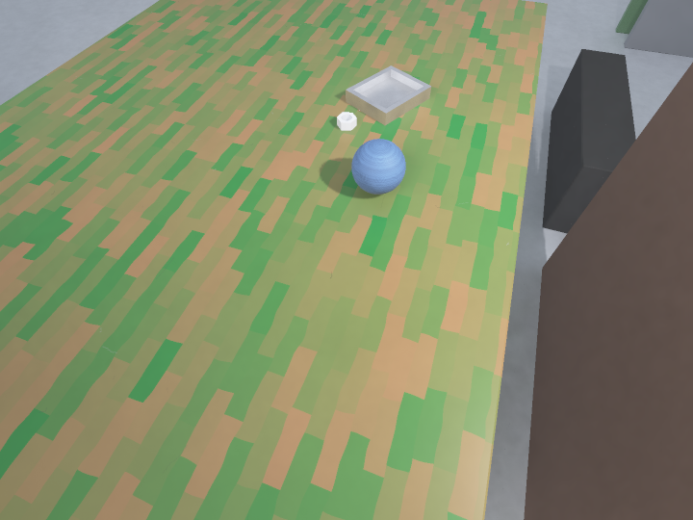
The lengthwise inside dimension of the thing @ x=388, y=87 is 9 cm.
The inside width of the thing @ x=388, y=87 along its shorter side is 7 cm.
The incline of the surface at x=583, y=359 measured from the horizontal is 90°.
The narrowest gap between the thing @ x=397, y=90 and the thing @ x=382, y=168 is 10 cm.
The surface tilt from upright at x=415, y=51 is 90°.
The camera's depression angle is 55°.
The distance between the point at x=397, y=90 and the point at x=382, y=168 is 25 cm.
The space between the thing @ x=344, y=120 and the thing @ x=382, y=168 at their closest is 9 cm.
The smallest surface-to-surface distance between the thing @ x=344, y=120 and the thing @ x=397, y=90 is 3 cm.
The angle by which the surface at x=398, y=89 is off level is 0°.
